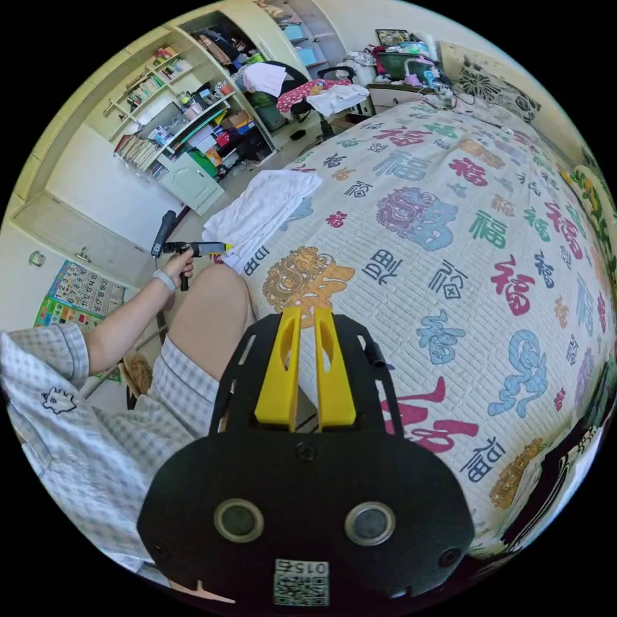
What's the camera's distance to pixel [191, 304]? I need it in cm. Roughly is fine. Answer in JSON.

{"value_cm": 36}

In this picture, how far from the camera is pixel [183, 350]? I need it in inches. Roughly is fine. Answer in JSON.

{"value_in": 12}

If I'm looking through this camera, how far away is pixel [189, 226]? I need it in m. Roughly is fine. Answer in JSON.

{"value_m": 1.81}

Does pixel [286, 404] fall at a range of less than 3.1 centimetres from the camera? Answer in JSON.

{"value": false}

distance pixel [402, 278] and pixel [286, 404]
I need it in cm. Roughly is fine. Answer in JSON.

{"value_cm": 33}

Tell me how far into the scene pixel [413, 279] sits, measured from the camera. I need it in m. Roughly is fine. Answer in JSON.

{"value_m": 0.31}

